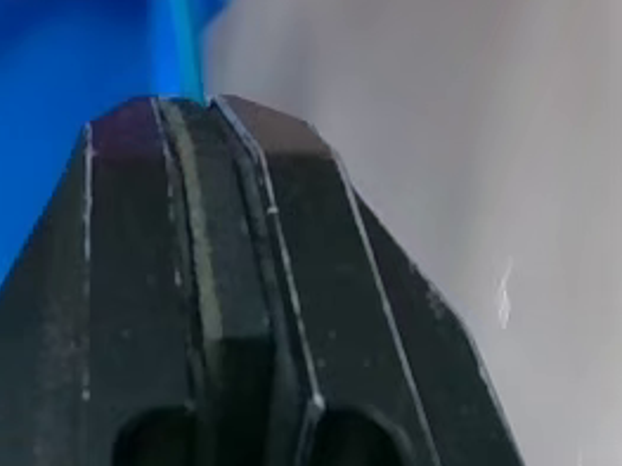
Where along the depth axis is the spot at pixel column 244, row 460, counting from the camera? -> 6.4 centimetres.
Length of the straight line joining the spot at pixel column 157, row 296 and the spot at pixel column 384, row 251? -> 1.7 centimetres.
Looking at this photo, what's the depth of the spot at pixel column 490, row 147? -> 24.8 centimetres.
Can you tell me which is farther away, the spot at pixel column 270, row 457 or the spot at pixel column 273, row 13? -> The spot at pixel column 273, row 13.
what depth is the spot at pixel column 384, row 251 at -> 6.8 centimetres.
